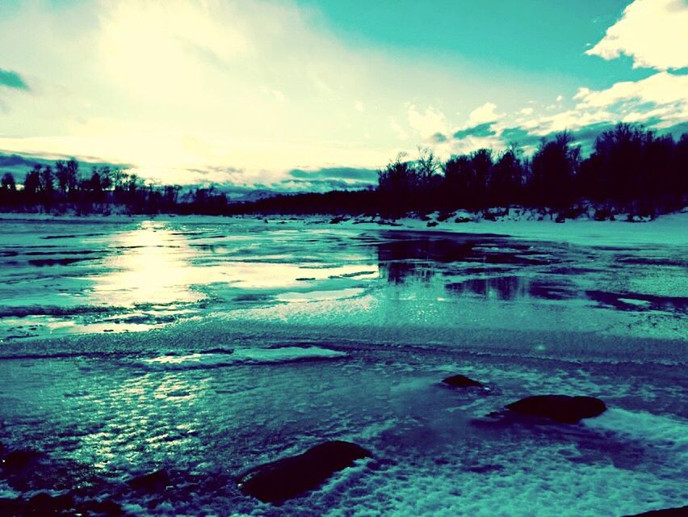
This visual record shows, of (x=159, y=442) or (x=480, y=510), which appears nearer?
(x=480, y=510)

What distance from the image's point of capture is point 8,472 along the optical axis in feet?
9.55

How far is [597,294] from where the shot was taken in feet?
32.2

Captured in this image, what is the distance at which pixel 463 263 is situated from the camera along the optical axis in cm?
1567

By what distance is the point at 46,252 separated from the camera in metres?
19.3

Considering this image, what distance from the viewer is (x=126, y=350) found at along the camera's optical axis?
573 centimetres

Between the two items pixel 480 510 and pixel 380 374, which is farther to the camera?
pixel 380 374

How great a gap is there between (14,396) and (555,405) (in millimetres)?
4657

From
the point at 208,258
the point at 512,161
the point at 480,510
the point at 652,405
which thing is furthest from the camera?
the point at 512,161

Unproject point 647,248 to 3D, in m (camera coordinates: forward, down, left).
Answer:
(23.08, -0.49, -14.74)

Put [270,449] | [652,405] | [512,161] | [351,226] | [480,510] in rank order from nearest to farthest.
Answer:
[480,510] < [270,449] < [652,405] < [351,226] < [512,161]

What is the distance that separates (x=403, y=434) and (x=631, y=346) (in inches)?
159

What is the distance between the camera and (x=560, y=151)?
62.2 m

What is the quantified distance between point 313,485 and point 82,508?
4.13ft

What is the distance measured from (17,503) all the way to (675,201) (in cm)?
6158

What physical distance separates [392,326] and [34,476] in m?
4.85

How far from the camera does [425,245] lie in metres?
24.5

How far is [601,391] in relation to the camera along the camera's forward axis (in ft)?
14.6

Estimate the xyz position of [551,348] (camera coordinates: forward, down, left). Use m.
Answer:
(5.96, 1.13, -2.61)

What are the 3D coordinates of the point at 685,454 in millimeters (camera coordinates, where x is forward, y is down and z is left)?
(3199, 1320, -2304)

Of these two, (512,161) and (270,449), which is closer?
(270,449)

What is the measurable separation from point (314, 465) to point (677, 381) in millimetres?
3897

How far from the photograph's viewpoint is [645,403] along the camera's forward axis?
411 cm
